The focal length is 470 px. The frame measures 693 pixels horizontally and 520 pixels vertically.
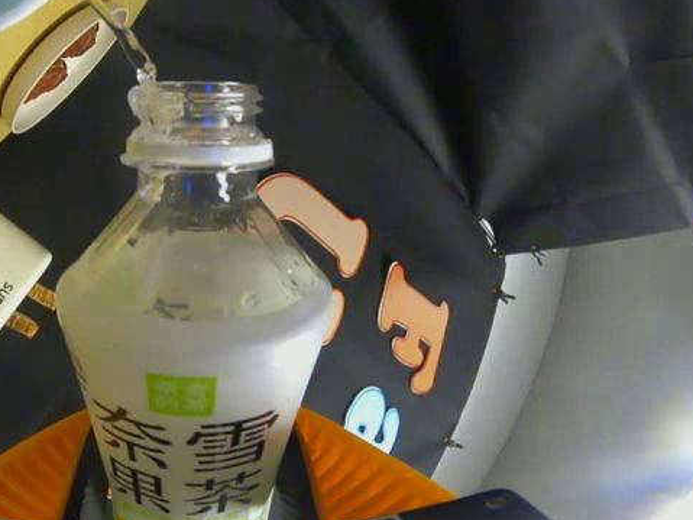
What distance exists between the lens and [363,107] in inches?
36.25

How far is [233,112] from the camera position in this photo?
83 millimetres

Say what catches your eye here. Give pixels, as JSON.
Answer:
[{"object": "thin clear stream", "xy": [116, 22]}, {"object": "clear plastic bottle", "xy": [193, 322]}]

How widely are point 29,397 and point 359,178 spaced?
694 mm

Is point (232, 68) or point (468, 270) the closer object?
point (232, 68)

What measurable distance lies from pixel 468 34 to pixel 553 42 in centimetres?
16.2

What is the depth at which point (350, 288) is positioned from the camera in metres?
0.851

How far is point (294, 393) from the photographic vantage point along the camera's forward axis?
98 mm

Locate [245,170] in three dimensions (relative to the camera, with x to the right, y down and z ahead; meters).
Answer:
(-0.019, -0.019, 0.086)

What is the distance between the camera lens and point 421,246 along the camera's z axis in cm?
102.6

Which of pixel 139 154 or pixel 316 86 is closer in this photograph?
pixel 139 154

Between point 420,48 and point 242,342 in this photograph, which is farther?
point 420,48

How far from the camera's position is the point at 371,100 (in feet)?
3.101

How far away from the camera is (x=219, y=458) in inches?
3.68

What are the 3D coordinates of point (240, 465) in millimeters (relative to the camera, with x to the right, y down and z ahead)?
(-20, 55, 99)

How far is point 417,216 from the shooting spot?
1.021 meters

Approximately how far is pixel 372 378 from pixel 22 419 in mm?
615

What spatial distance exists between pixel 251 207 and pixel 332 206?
746 millimetres
